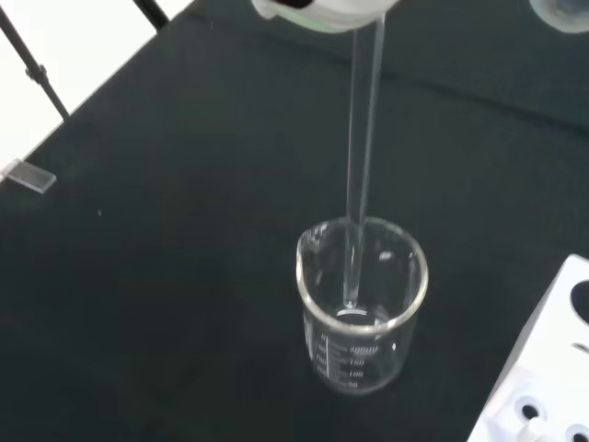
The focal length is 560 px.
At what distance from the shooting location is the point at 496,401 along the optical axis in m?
0.321

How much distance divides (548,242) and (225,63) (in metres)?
0.337

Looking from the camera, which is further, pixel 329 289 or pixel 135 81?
pixel 135 81

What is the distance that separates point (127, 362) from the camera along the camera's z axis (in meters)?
0.379

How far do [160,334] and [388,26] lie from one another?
0.381 metres

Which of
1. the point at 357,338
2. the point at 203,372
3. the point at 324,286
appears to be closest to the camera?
the point at 357,338

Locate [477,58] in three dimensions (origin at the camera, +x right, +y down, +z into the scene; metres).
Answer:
(0.170, -0.155, 0.537)

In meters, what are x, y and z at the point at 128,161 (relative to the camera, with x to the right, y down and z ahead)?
(-0.145, -0.052, 0.485)

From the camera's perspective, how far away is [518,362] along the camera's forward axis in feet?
0.913

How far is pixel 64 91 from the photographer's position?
3.568ft

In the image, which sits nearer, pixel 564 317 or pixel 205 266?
pixel 564 317

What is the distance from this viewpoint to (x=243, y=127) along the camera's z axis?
502mm

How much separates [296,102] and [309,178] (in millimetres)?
91

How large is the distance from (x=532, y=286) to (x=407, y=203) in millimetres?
109

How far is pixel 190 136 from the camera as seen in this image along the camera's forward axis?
0.499m

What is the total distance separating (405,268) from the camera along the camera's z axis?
12.34 inches

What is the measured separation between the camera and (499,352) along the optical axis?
37.1 cm

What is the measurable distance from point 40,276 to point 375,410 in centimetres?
26.1

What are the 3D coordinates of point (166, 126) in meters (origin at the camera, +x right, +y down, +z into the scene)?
(-0.118, -0.086, 0.507)

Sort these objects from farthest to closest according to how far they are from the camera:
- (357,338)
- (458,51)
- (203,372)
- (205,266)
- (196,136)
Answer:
(458,51), (196,136), (205,266), (203,372), (357,338)

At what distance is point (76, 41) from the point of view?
0.979 m

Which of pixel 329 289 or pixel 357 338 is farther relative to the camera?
pixel 329 289

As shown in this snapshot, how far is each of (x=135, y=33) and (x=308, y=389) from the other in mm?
507
